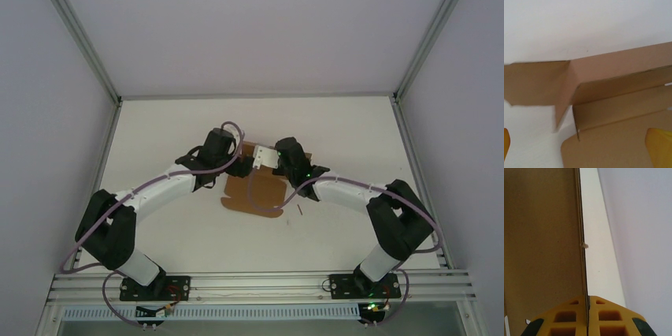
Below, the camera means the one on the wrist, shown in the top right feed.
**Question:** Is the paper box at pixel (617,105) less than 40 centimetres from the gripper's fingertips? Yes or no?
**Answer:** Yes

